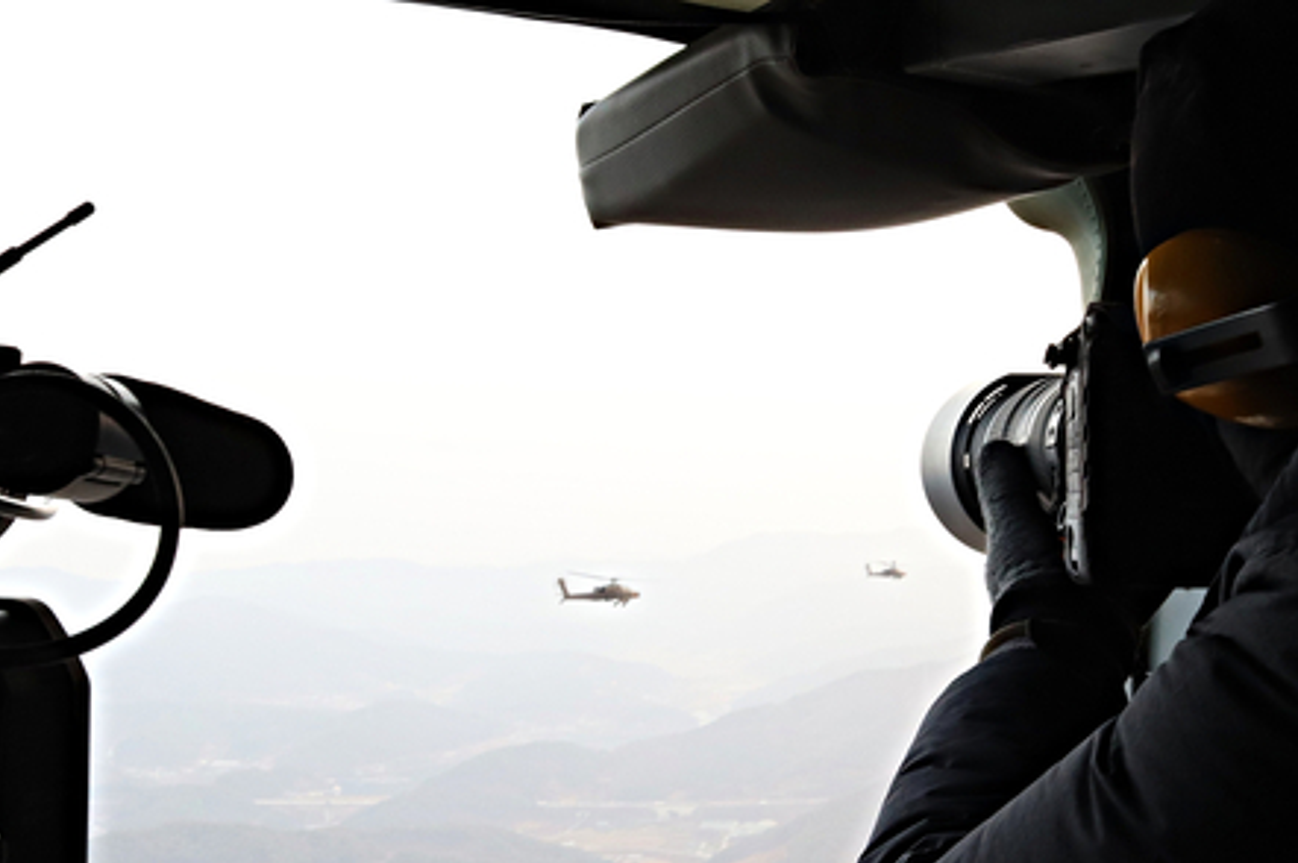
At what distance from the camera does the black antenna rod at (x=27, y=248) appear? Roughly 72 centimeters from the viewpoint.
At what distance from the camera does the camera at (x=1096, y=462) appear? Roughly 82 centimeters from the viewpoint.
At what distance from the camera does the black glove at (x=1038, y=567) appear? Roughly 93 centimeters from the viewpoint.
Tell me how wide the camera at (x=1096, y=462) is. roughly 15 centimeters
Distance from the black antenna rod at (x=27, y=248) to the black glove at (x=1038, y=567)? They're about 52 centimeters apart.
